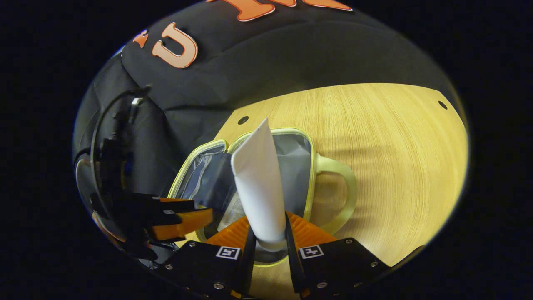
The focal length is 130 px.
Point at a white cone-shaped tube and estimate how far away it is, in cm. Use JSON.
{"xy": [254, 158], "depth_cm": 8.5}
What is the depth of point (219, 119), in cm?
53.8
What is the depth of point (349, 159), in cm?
22.0
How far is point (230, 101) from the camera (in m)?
0.486
